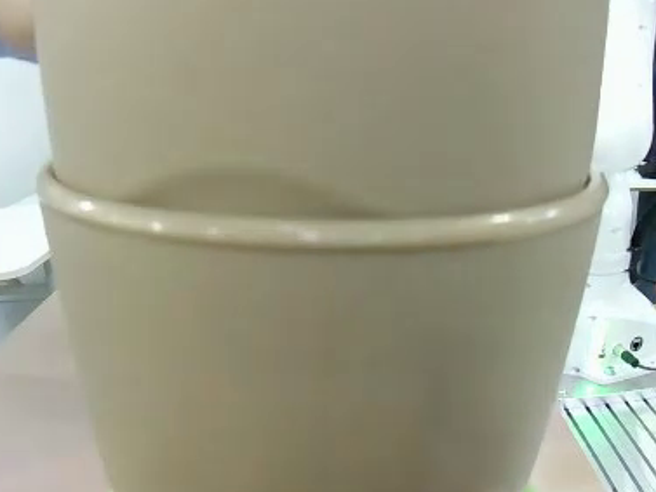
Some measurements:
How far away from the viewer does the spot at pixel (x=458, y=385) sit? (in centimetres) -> 6.4cm
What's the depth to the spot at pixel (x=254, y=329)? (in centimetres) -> 5.9cm
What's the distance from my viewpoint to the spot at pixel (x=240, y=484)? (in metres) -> 0.067m
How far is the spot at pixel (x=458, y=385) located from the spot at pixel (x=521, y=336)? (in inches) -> 0.3in
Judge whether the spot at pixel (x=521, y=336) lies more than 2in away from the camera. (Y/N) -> Y
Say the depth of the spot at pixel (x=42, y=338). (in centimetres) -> 70.0cm
